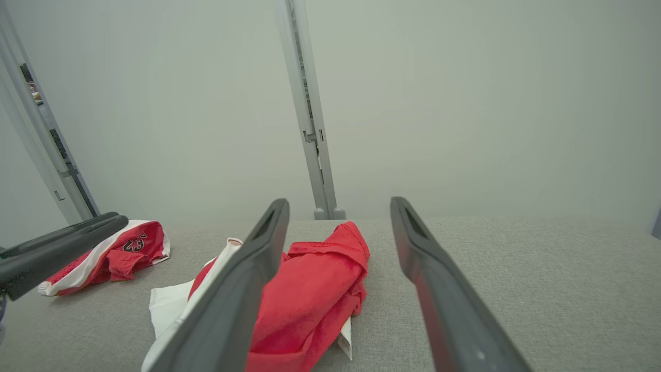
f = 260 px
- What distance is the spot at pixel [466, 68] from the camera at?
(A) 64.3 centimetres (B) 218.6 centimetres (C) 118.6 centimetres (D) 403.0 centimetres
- A
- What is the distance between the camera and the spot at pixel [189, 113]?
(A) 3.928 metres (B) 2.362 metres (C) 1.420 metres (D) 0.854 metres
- D
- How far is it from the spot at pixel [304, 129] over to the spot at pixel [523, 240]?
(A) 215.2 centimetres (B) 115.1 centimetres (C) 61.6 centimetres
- C
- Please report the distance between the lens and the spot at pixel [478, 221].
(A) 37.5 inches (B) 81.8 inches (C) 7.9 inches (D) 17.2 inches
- D
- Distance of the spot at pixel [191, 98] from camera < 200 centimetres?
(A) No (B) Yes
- B
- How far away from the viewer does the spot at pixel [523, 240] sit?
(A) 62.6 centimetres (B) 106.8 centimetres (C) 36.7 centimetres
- C
